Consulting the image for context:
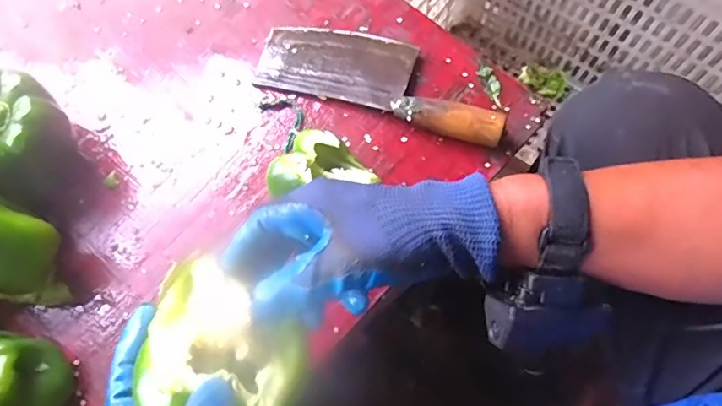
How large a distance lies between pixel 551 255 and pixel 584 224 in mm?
26

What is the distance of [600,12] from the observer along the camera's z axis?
0.734 m

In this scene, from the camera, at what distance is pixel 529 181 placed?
0.995 ft

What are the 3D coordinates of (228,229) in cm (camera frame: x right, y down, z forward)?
(-11.9, 2.3, 46.2)

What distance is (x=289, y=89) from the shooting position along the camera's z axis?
50.5 cm

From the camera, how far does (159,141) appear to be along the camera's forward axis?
19.37 inches

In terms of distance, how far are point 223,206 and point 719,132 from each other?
387 millimetres

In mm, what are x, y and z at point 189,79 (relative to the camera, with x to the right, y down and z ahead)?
(-170, -122, 511)

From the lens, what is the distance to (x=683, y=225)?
289 millimetres

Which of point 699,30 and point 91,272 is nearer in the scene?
point 91,272

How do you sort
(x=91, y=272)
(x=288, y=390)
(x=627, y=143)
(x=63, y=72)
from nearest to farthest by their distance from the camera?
(x=288, y=390) → (x=627, y=143) → (x=91, y=272) → (x=63, y=72)

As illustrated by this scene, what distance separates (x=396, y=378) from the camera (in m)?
0.772

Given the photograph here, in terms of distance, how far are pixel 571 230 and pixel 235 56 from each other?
14.65 inches

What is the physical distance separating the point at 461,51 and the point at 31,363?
0.460 meters

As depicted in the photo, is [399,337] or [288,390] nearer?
[288,390]

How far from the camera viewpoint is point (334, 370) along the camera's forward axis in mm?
757

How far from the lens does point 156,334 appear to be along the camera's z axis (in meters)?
0.279

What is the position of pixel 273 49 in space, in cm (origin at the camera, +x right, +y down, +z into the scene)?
(-8.9, -15.5, 52.2)

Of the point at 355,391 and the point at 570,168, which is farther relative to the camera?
the point at 355,391

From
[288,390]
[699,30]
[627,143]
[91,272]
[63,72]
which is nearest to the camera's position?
[288,390]

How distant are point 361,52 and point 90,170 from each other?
0.925 feet

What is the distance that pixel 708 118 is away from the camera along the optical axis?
351 millimetres

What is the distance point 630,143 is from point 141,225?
404 millimetres
